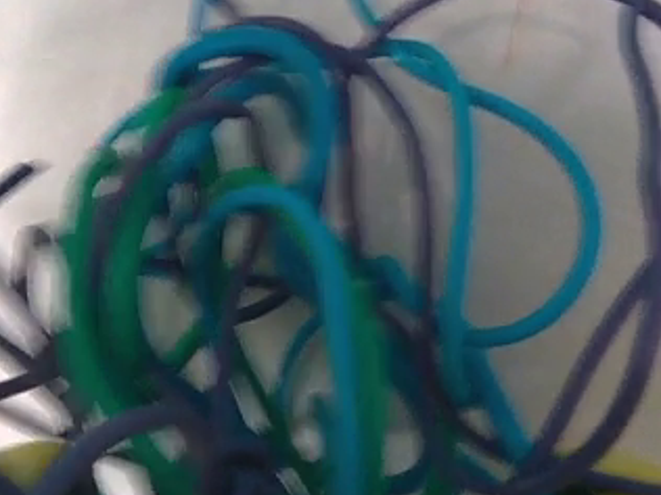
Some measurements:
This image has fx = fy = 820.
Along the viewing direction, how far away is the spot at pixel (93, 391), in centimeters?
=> 9.1
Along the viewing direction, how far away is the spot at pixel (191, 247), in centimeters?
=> 9.8
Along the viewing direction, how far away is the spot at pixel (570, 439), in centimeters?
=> 11.0
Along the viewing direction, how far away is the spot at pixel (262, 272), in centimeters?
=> 10.8
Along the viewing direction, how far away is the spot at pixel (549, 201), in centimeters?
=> 10.7
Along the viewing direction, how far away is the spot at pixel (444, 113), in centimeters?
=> 10.8
